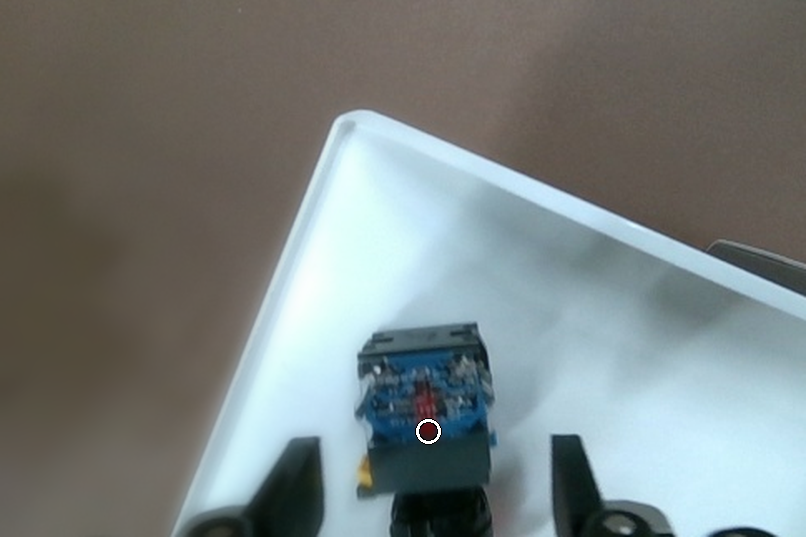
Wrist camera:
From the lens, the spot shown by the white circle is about 17.3 cm away.
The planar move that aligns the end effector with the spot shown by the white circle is 0.3 cm to the left and 0.5 cm up.
